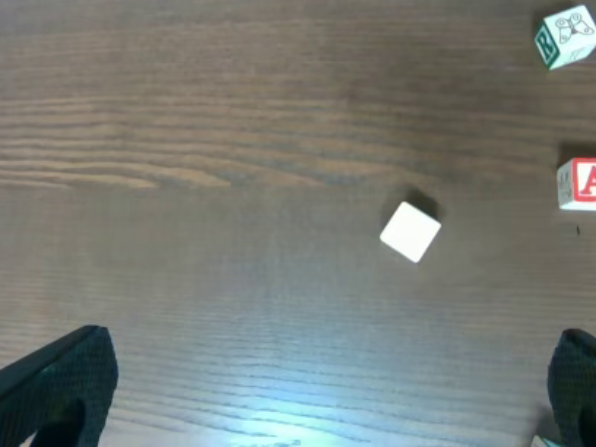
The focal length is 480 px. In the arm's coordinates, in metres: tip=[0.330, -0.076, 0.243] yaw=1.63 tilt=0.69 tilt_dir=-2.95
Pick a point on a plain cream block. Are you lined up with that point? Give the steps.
Plain cream block: pixel (412, 231)
Where the gripper would land if lowered vertically: (363, 311)
Offset right in the image ~ 0.034 m
Offset up in the image ~ 0.053 m
Image right, in the arm's axes = (cos(yaw), sin(yaw)) = (cos(1.63), sin(1.63)) = (-0.059, 0.998)
Image up, in the arm's axes = (-sin(yaw), cos(yaw)) = (-0.998, -0.059)
Move = offset right * image right + offset up * image up = 0.034 * (-0.059, 0.998) + 0.053 * (-0.998, -0.059) = (-0.055, 0.031) m
Target = tip + move = (0.330, -0.076) + (-0.055, 0.031) = (0.275, -0.045) m
Distance to move = sqrt((-0.055)**2 + 0.031**2) = 0.063 m
Lined up (within 0.02 m)? 0.063 >= 0.02, so no
